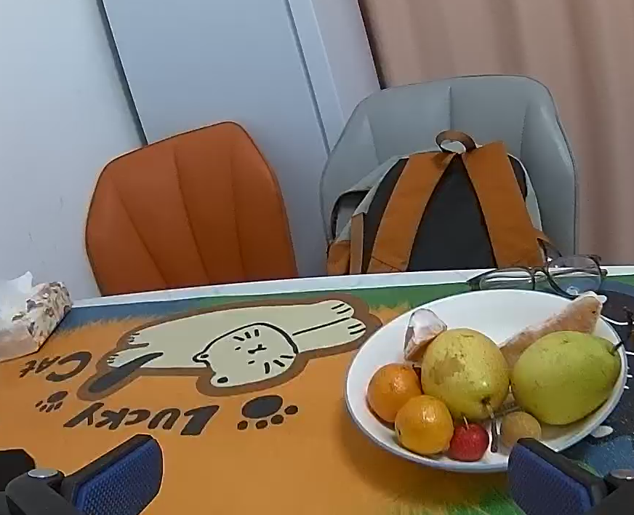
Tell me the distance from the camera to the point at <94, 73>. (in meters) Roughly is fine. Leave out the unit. 1.2
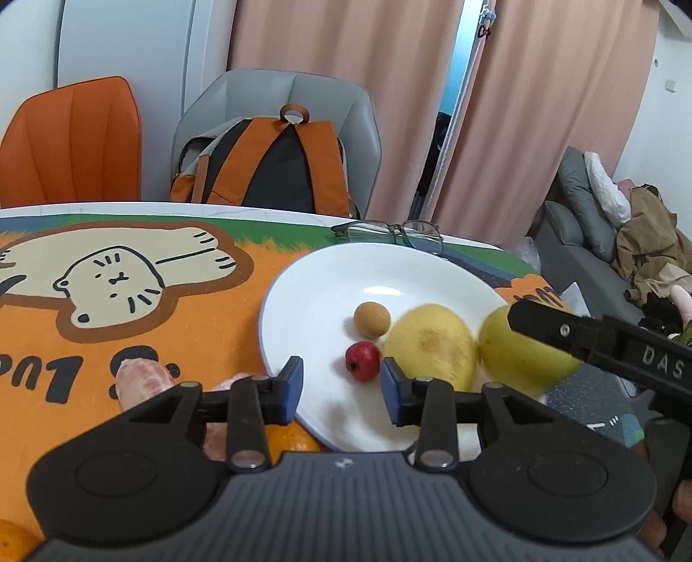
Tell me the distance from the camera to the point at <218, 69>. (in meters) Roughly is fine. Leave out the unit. 0.9
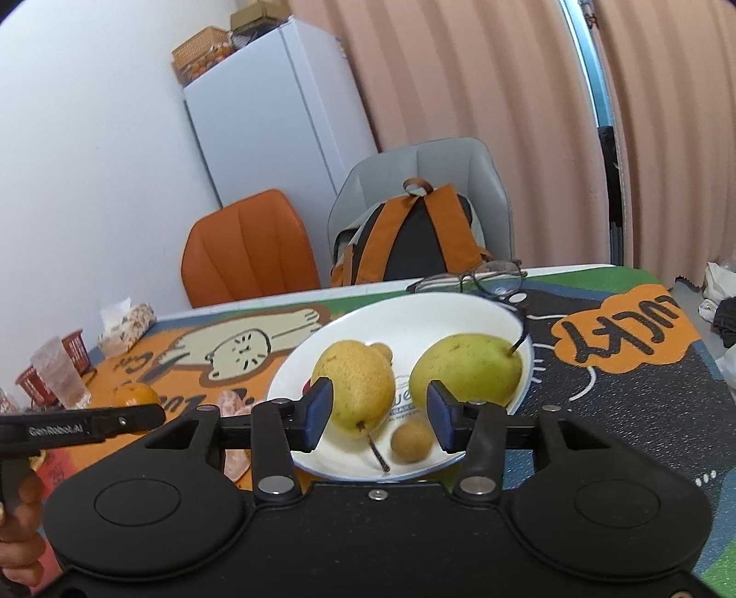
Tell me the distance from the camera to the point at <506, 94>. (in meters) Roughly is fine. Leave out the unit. 1.1
